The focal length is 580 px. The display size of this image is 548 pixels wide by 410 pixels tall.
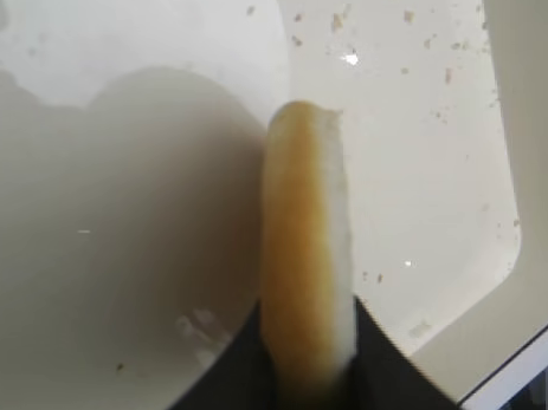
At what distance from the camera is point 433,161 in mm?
207

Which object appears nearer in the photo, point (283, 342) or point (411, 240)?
point (283, 342)

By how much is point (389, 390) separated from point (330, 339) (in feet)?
0.049

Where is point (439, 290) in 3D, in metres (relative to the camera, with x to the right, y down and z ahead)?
(0.066, 0.034, 0.227)

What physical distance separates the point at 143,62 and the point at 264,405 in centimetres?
10.1

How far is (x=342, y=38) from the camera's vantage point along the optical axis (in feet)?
0.575

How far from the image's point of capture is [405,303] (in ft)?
0.723

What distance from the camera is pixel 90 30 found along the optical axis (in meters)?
0.143

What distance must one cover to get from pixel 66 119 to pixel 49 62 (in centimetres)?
1.4

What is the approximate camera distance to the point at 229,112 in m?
0.165

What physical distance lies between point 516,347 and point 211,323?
0.124 m

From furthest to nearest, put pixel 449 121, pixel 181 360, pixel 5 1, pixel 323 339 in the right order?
pixel 449 121
pixel 181 360
pixel 5 1
pixel 323 339

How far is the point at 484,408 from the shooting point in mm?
270

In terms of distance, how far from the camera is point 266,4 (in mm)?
161

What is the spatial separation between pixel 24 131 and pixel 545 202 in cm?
18.8

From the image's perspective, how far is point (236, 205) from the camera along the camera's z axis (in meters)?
0.174

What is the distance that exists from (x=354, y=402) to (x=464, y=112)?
5.95 inches

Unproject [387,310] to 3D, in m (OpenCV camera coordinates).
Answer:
(0.043, 0.040, 0.217)

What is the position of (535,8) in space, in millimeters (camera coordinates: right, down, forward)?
(86, -65, 188)

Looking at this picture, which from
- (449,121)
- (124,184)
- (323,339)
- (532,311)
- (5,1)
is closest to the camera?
(323,339)

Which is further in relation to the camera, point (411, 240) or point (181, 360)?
point (411, 240)

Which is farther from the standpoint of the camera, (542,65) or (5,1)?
(542,65)

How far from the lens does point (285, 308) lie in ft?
0.302
